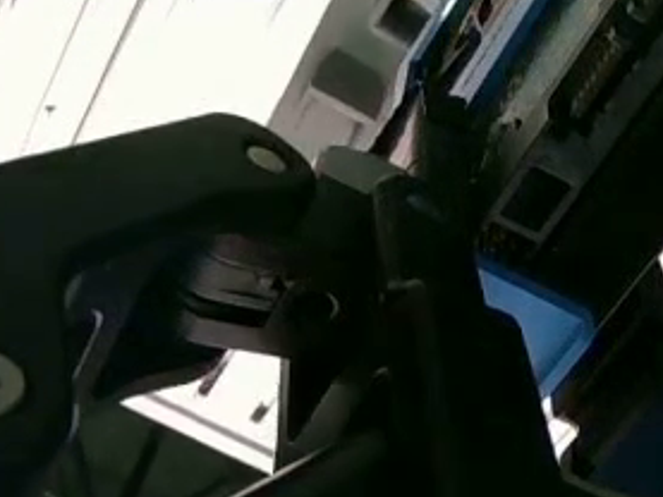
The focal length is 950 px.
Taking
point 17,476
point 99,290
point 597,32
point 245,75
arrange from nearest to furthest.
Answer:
point 17,476, point 99,290, point 597,32, point 245,75

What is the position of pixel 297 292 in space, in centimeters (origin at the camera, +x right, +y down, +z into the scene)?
(-0.4, 0.5, 11.1)

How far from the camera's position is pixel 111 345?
10.0 centimetres

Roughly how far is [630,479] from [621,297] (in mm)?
24

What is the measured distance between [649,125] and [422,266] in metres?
0.035

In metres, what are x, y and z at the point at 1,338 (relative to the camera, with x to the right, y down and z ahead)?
(-0.025, 0.007, 0.076)

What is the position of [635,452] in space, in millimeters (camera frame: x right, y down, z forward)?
(37, 25, 113)

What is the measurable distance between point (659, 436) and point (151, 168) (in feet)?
0.215

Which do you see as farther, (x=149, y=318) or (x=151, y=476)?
(x=151, y=476)

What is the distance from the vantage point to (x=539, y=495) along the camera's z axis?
77mm

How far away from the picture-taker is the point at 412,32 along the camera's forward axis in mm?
459

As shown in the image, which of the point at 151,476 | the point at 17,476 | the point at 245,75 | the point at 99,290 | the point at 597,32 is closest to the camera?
the point at 17,476

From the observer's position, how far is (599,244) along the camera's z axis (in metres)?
0.120

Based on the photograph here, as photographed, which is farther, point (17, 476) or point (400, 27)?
point (400, 27)

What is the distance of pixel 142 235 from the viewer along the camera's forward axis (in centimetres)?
9.3

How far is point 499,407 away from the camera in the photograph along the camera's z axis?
0.085m

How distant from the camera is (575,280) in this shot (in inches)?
4.82

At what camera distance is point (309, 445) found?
101 mm

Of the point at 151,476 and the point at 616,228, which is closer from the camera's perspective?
the point at 616,228

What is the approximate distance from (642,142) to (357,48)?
398 millimetres

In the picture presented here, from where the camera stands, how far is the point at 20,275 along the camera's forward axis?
0.269 feet

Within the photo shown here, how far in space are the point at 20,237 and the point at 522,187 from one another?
0.201ft
